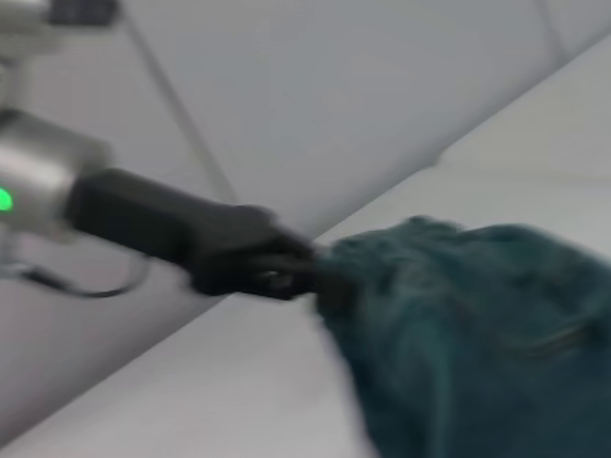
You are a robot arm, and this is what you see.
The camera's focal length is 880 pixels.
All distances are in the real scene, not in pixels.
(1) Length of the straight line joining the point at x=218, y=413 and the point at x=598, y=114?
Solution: 424 mm.
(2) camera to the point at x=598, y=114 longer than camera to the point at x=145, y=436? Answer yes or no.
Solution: Yes.
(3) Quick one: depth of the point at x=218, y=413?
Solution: 644 mm.
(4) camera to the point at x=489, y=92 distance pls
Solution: 922 mm.
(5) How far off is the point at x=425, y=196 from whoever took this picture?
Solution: 823 mm.
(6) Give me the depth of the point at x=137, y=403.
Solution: 736 mm.
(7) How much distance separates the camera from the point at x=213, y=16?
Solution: 799 mm.
